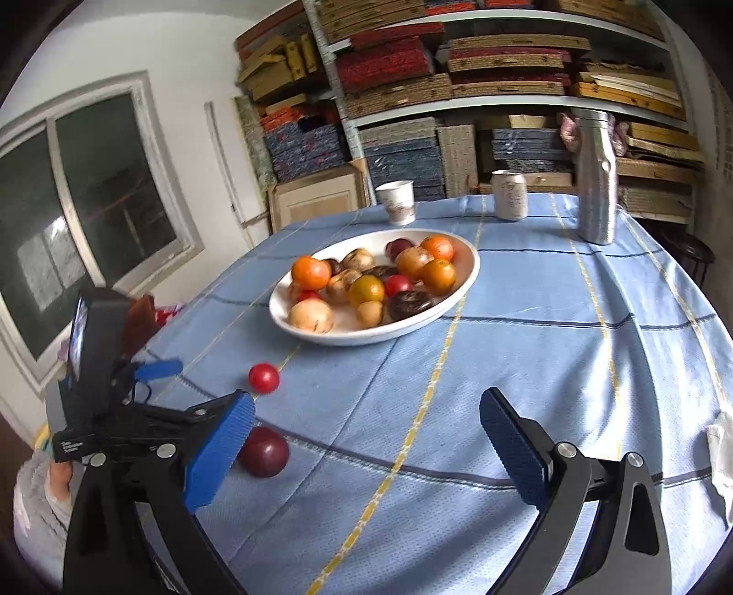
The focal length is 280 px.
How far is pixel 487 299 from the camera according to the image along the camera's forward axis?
0.952 feet

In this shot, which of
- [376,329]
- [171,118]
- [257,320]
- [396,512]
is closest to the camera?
[396,512]

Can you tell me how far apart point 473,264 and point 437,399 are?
0.154 metres

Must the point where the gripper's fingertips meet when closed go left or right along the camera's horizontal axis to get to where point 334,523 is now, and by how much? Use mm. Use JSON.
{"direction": "left", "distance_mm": 22}

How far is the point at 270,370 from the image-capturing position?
25.4 centimetres

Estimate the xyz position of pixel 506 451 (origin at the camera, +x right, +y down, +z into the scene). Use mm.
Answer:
(48, 48, 81)

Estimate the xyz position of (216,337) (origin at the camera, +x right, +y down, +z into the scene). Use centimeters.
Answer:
(-22.4, 3.7, 37.4)

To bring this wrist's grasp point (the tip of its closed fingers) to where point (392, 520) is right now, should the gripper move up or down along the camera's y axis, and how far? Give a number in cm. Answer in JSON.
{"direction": "down", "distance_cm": 8.8}

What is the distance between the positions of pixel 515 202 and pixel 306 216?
128.9 centimetres

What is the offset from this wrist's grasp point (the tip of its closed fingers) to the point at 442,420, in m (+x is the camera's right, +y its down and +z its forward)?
(0.052, 0.042, 0.060)

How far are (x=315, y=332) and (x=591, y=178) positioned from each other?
43.8cm

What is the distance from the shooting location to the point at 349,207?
4.585 ft

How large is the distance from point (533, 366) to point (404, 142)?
1.346m

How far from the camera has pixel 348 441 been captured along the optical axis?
0.636 feet

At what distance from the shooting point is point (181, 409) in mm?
260

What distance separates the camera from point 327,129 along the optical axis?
1.341 m

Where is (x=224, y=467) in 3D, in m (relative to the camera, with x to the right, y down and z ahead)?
(-0.050, 0.054, 0.077)

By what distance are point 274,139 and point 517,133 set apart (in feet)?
4.573

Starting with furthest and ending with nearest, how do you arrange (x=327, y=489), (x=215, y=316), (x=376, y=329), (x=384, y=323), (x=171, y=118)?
(x=171, y=118)
(x=215, y=316)
(x=384, y=323)
(x=376, y=329)
(x=327, y=489)

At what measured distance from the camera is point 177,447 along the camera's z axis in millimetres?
66

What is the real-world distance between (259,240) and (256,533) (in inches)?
67.27

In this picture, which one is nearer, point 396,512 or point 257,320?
point 396,512

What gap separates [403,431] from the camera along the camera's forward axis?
19.0 centimetres

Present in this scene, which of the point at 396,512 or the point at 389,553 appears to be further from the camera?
the point at 396,512

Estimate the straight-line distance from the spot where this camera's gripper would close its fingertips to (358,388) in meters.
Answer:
0.111

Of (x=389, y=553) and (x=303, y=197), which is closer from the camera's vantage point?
(x=389, y=553)

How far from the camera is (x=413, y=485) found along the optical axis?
153 mm
